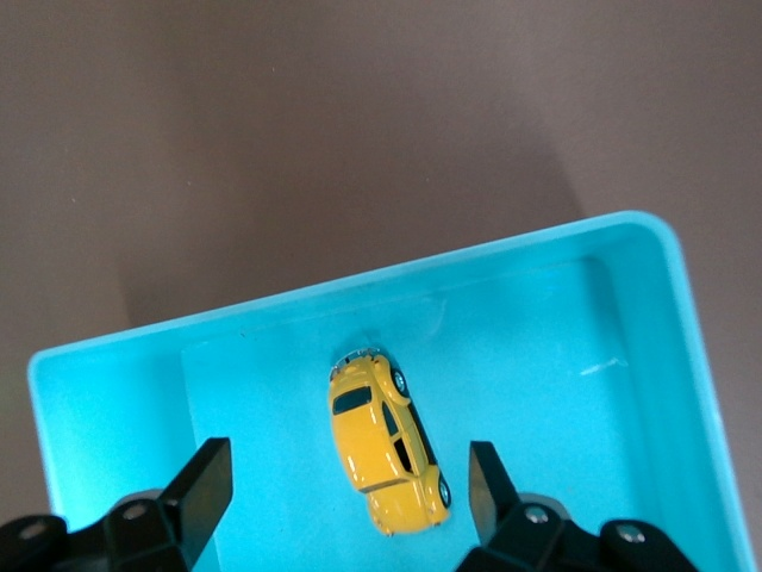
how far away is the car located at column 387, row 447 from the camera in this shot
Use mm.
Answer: About 255 millimeters.
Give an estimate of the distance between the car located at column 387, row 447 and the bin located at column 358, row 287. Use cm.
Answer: About 9.3 centimeters.
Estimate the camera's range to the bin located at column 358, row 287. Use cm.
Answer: About 22.9 centimeters.
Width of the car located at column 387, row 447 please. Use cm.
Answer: About 5.1 centimeters.
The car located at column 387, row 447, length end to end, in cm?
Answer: About 10.9 centimeters.
